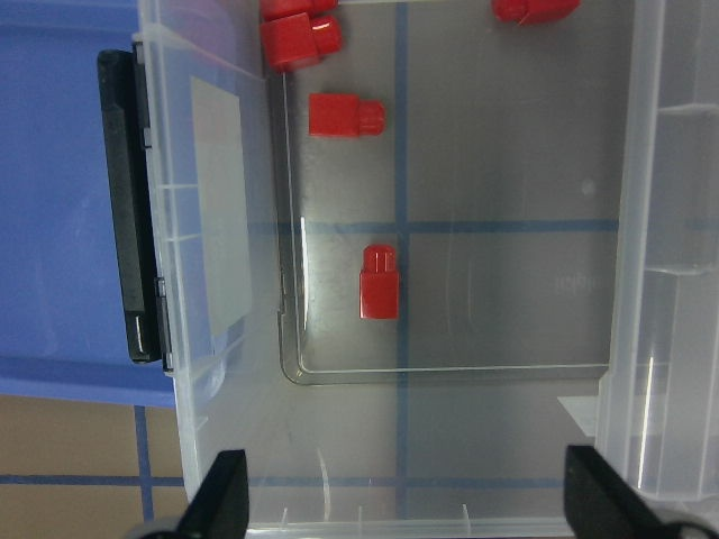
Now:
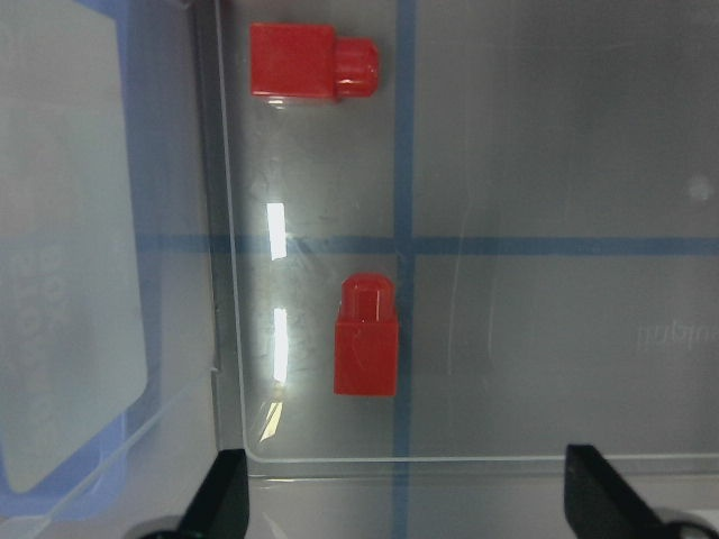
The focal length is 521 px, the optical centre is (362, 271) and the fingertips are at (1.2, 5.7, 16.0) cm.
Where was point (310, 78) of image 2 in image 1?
[344, 124]
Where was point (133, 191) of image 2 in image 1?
[245, 194]
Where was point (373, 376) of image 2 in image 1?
[384, 306]
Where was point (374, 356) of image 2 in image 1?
[384, 293]
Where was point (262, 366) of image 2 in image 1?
[311, 307]
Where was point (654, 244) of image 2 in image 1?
[562, 224]
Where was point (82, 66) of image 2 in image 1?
[228, 124]
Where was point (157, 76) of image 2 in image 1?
[254, 125]
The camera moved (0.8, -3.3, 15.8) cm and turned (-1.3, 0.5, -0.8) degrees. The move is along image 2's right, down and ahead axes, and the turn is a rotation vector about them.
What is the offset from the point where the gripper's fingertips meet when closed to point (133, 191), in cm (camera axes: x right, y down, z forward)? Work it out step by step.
Match in image 1: (245, 194)
Lens distortion: small
With the camera's turn undone = (245, 194) rotated by (1.3, -0.5, 0.8) degrees = (241, 180)
Parallax in x = 241 - 133 = 108 px
Pixels from centre = 241 - 362 = -121 px
Depth = (focal length × move right - pixels from centre × move ahead) / parallax = (521 × 0.8 - (-121) × 15.8) / 108 = (416.8 - (-1911.8)) / 108 = 2328.6 / 108 = 21.6 cm
Right of the camera = (x - centre x) × depth / focal length = (133 - 362) × 21.6 / 521 = -9.5 cm
Down from the camera = (y - centre y) × depth / focal length = (191 - 271) × 21.6 / 521 = -3.3 cm
From the fingertips = (right, down, depth) - fingertips = (-9.5, -3.3, 21.6) - (1.2, 5.7, 16.0) = (-10.7, -9.0, 5.6) cm
Between the fingers? no
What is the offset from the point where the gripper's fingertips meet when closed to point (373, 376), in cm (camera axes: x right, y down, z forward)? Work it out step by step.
Match in image 1: (384, 306)
Lens distortion: small
With the camera's turn undone = (384, 306) rotated by (1.3, -0.5, 0.8) degrees = (379, 294)
Parallax in y = 294 - 376 = -82 px
Pixels from centre = 294 - 271 = 23 px
Depth = (focal length × move down - pixels from centre × move ahead) / parallax = (521 × (-3.3) - 23 × 15.8) / (-82) = (-1719.3 - 363.4) / (-82) = -2082.7 / (-82) = 25.4 cm
Right of the camera = (x - centre x) × depth / focal length = (373 - 362) × 25.4 / 521 = 0.5 cm
Down from the camera = (y - centre y) × depth / focal length = (376 - 271) × 25.4 / 521 = 5.1 cm
From the fingertips = (right, down, depth) - fingertips = (0.5, 5.1, 25.4) - (1.2, 5.7, 16.0) = (-0.7, -0.6, 9.4) cm
Between the fingers? no
